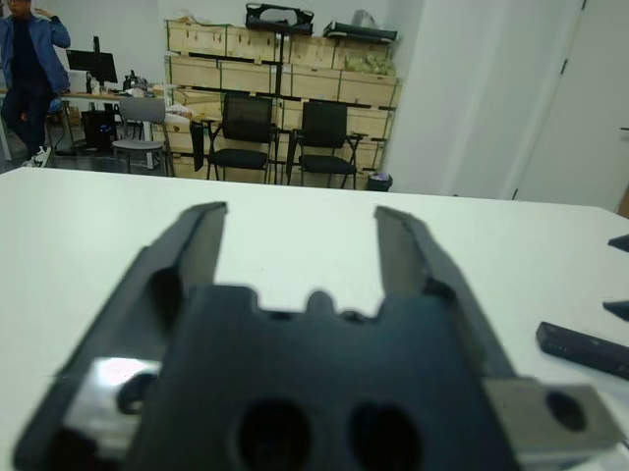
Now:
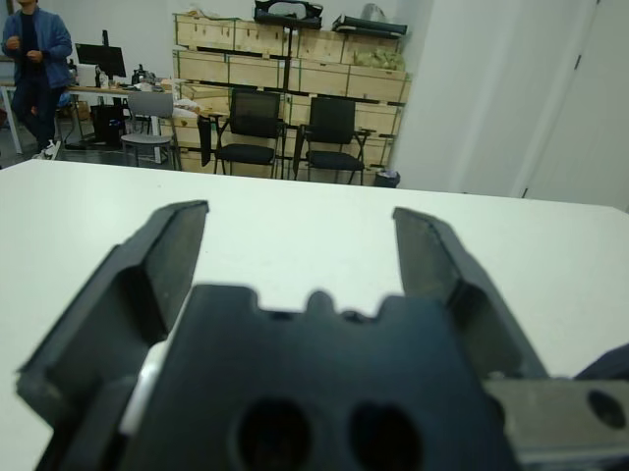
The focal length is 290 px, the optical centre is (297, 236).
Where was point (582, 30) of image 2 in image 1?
[568, 34]
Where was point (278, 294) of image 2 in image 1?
[274, 300]
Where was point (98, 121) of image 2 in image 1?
[89, 127]
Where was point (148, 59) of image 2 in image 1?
[139, 65]
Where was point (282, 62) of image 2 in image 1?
[274, 67]
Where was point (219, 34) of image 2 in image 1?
[211, 40]
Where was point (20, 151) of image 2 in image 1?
[9, 158]
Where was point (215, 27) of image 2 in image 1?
[207, 34]
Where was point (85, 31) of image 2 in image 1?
[76, 37]
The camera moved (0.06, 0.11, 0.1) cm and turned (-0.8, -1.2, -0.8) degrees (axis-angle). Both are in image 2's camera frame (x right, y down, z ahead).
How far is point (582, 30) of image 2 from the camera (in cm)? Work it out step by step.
Match in image 1: (568, 34)
Lens distortion: too large to triangulate
Depth by eye ≈ 215.8 cm
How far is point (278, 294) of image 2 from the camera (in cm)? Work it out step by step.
Match in image 1: (274, 300)
Lens distortion: small
Without the rotation = (274, 300) rotated by (0.8, 1.2, 0.8) degrees = (279, 295)
Disparity in x = 279 − 278 = 1 px, too small to triangulate
Depth by eye ≈ 30.2 cm
